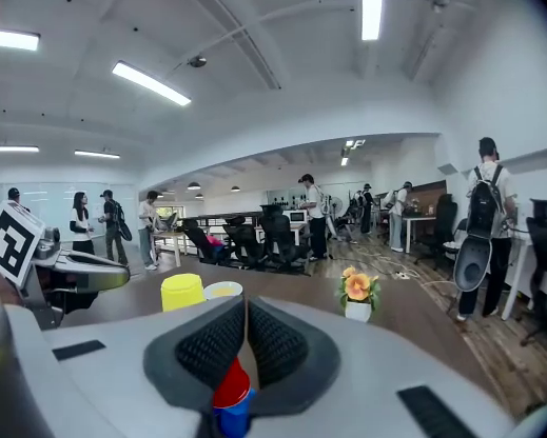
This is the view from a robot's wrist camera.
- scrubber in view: false
- farthest of point column 317, row 206 and the flowers: point column 317, row 206
- yellow cup visible: true
